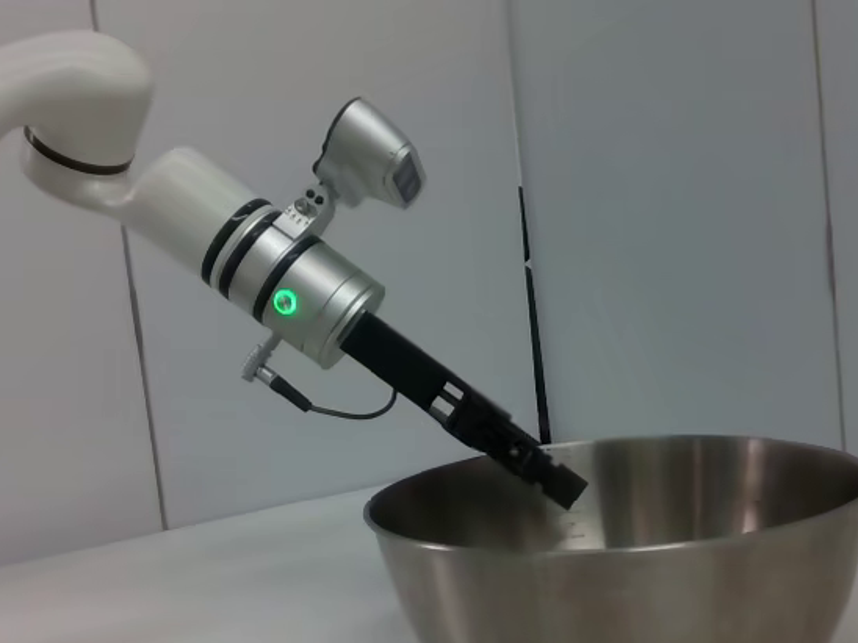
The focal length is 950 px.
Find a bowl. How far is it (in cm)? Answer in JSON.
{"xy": [670, 606], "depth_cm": 33.0}
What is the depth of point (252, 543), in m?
0.756
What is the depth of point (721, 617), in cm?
33.2
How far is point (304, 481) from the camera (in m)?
0.890
